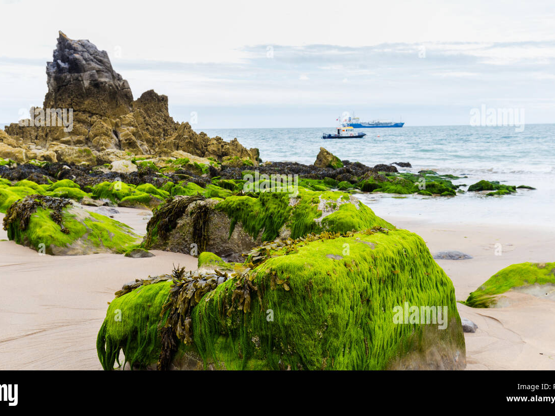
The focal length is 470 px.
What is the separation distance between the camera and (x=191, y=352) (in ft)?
10.7

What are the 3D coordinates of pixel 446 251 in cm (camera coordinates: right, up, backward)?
(306, -78, -862)

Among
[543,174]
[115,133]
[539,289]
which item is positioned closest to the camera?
[539,289]

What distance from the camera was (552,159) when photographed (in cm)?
3848

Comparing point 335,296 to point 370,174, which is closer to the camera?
point 335,296

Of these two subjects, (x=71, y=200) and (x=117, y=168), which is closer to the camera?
(x=71, y=200)

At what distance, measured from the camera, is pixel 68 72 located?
2003 inches

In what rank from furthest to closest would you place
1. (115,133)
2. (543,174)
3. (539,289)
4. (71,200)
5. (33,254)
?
1. (115,133)
2. (543,174)
3. (71,200)
4. (33,254)
5. (539,289)

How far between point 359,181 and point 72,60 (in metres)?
40.4

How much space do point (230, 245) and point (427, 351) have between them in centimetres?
395

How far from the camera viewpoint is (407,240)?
4.01 m

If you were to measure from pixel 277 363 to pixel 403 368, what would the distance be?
1022 millimetres

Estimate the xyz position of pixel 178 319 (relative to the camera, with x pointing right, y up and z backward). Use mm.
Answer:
(-694, -783, -3291)

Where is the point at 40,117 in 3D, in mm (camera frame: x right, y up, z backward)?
(-25381, 9650, -50199)

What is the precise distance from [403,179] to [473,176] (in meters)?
7.78

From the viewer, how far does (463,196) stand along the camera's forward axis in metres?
19.8

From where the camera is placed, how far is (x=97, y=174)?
73.2 ft

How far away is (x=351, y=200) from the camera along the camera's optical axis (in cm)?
645

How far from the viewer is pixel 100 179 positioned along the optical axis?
19085 millimetres

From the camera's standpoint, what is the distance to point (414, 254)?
12.9 feet

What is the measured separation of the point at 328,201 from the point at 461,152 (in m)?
48.5
